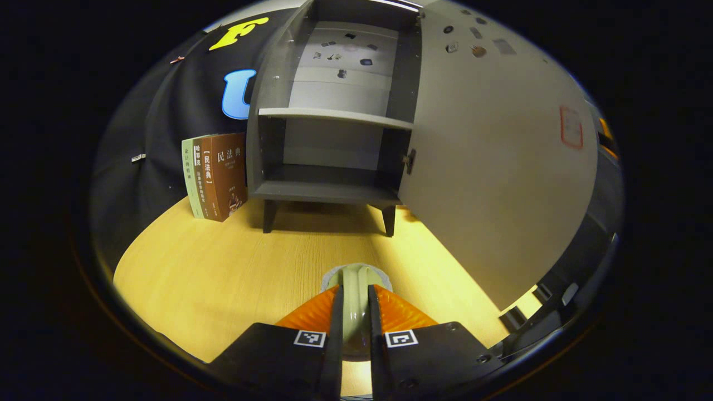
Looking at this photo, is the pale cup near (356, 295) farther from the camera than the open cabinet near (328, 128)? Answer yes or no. no
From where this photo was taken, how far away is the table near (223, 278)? 24.6 cm
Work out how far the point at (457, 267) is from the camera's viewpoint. 38.5 cm
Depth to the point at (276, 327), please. 6.1 cm
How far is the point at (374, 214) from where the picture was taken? 59.5 cm
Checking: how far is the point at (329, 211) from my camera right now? 56.7 cm
